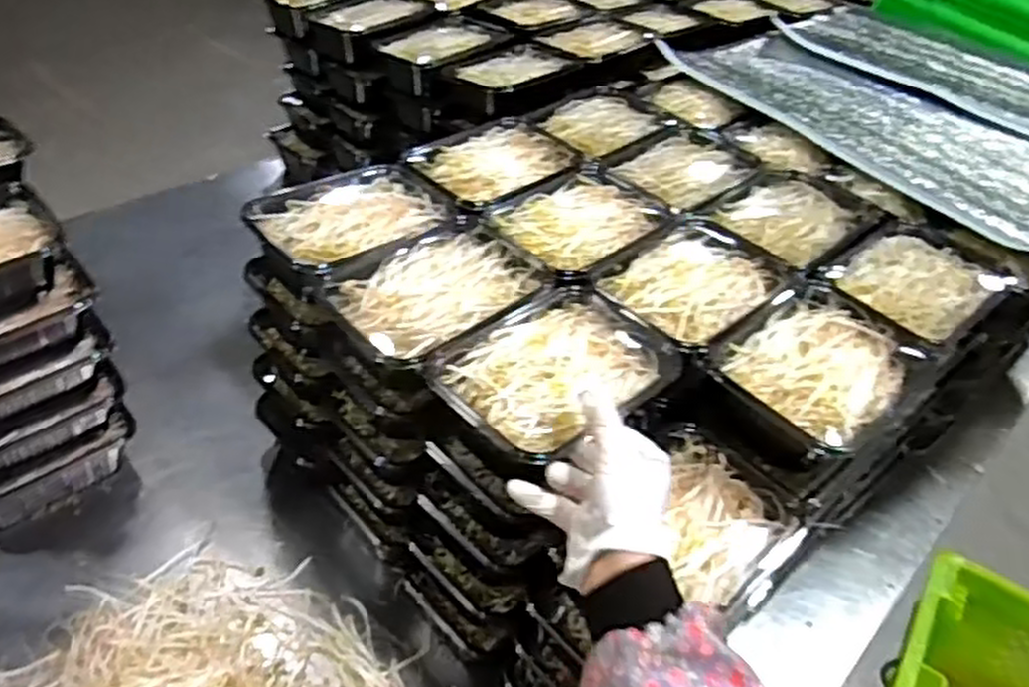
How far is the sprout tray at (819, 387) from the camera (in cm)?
64.8
